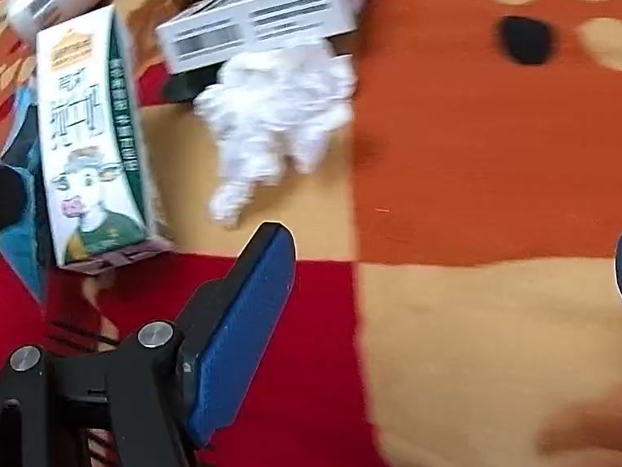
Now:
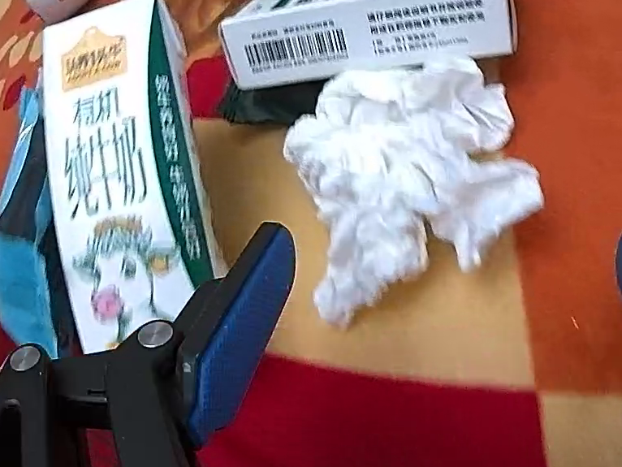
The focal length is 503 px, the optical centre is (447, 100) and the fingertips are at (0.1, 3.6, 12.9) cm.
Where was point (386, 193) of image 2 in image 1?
[254, 123]
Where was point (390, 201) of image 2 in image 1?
[255, 126]
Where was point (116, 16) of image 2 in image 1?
[85, 21]
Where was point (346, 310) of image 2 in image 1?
[232, 212]
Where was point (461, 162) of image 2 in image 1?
[302, 100]
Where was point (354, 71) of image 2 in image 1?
[245, 52]
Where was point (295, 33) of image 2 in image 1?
[206, 30]
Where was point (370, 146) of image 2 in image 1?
[248, 96]
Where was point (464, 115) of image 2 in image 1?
[314, 76]
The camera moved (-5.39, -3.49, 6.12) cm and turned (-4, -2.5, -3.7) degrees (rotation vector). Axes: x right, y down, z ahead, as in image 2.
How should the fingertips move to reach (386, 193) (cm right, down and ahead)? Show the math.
Match in image 1: (254, 123)
Lens distortion: small
Without the rotation = (254, 123) rotated by (4, 2.5, 3.7) degrees = (279, 76)
Parallax in y = 76 - 193 = -117 px
Pixels from centre = 76 - 100 = -24 px
Depth = (focal length * move down - pixels from centre * move ahead) / parallax = (503 * (-3.49) - (-24) * 6.12) / (-117) = (-1755.47 - (-146.88)) / (-117) = -1608.59 / (-117) = 13.7 cm
Right of the camera = (x - centre x) * depth / focal length = (386 - 447) * 13.7 / 503 = -1.7 cm
Down from the camera = (y - centre y) * depth / focal length = (193 - 100) * 13.7 / 503 = 2.5 cm
Offset = (right, down, depth) - fingertips = (-1.7, 2.5, 13.7) - (0.1, 3.6, 12.9) = (-1.8, -1.1, 0.8) cm
Between the fingers? maybe
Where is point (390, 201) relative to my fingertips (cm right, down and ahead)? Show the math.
Match in image 1: (255, 126)
Lens distortion: small
Without the rotation = (255, 126) rotated by (4, 2.5, 3.7) degrees = (280, 79)
Parallax in y = 79 - 201 = -122 px
Pixels from centre = 79 - 100 = -21 px
Depth = (focal length * move down - pixels from centre * move ahead) / parallax = (503 * (-3.49) - (-21) * 6.12) / (-122) = (-1755.47 - (-128.52)) / (-122) = -1626.95 / (-122) = 13.3 cm
Right of the camera = (x - centre x) * depth / focal length = (390 - 447) * 13.3 / 503 = -1.5 cm
Down from the camera = (y - centre y) * depth / focal length = (201 - 100) * 13.3 / 503 = 2.7 cm
Offset = (right, down, depth) - fingertips = (-1.5, 2.7, 13.3) - (0.1, 3.6, 12.9) = (-1.6, -0.9, 0.4) cm
Between the fingers? maybe
